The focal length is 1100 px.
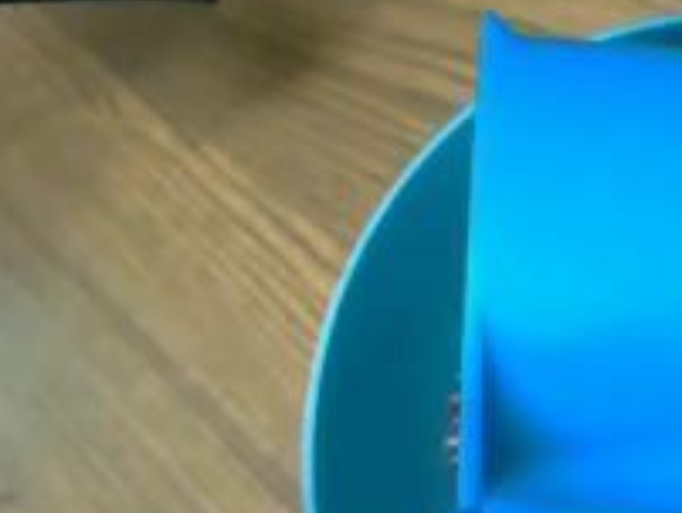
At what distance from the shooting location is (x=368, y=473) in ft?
0.84

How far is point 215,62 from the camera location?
1.458ft

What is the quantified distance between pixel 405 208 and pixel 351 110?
0.500ft

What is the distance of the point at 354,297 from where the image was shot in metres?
0.25

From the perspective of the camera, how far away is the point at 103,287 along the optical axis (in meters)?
0.46

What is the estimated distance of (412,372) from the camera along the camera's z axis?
26.8cm

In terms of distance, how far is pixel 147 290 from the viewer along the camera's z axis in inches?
17.33

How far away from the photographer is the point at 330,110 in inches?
15.92

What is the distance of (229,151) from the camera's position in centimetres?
43.1

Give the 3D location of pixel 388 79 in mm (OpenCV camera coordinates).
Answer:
(18, -61, 391)

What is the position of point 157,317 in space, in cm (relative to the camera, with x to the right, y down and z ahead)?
(-6.8, 2.4, 43.4)

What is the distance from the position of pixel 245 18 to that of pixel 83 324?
0.14 m

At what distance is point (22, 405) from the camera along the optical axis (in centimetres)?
47.0

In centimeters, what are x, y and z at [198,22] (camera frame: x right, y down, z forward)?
(-5.4, -9.2, 45.5)
